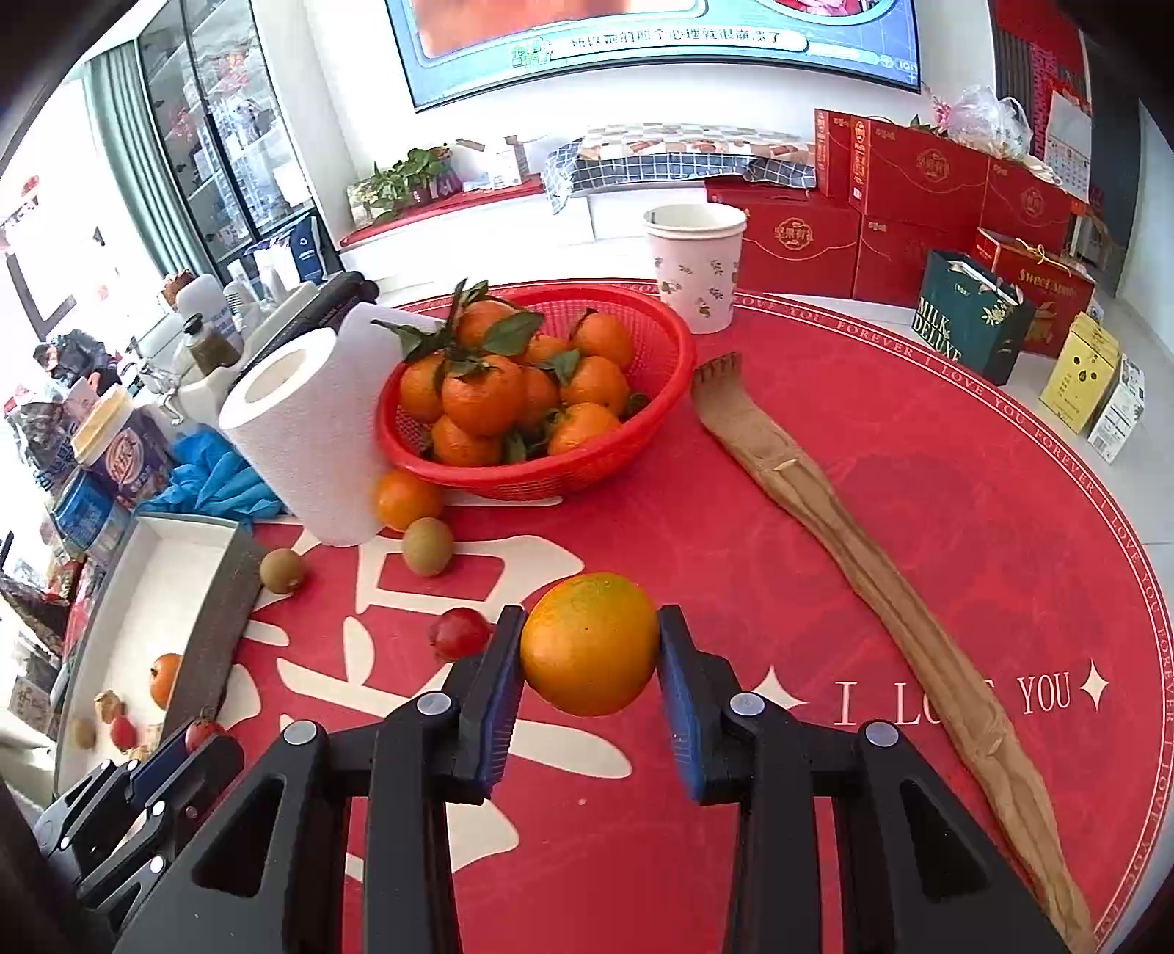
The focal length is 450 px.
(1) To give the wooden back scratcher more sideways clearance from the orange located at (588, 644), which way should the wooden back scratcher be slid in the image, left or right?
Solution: right
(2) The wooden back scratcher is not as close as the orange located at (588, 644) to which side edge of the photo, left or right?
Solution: left
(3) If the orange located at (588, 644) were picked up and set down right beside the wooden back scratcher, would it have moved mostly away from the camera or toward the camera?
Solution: away from the camera
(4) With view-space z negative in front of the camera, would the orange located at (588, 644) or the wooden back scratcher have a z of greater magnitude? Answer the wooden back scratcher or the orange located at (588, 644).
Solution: the wooden back scratcher
